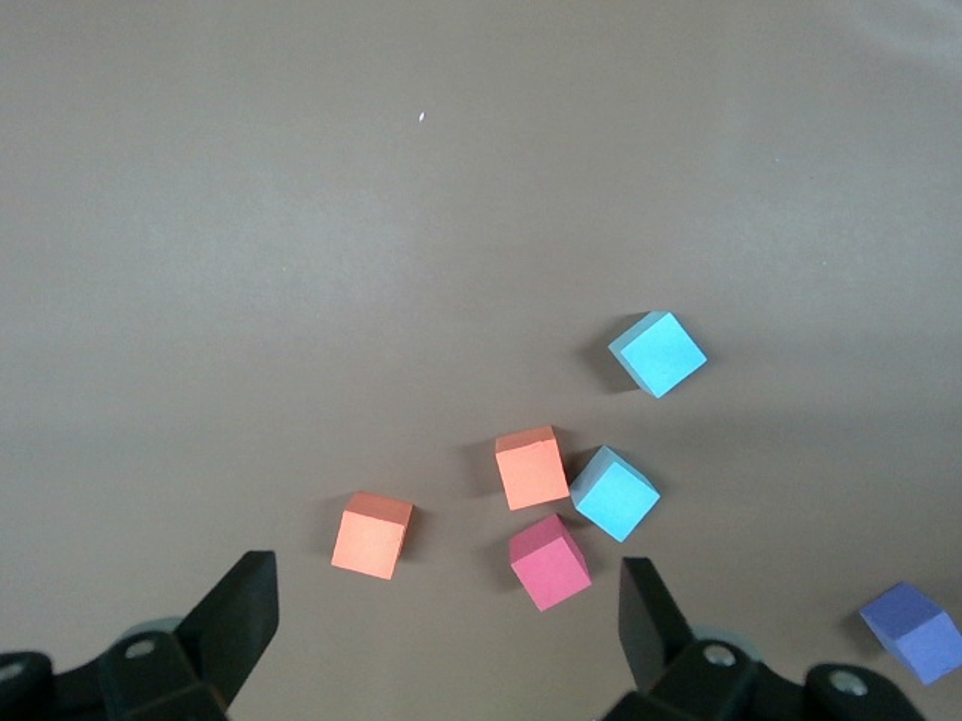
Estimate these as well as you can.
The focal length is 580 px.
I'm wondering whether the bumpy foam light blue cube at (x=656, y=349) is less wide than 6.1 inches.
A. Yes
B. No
A.
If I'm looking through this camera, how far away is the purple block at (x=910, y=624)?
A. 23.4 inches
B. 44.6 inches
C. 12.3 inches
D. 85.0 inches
A.
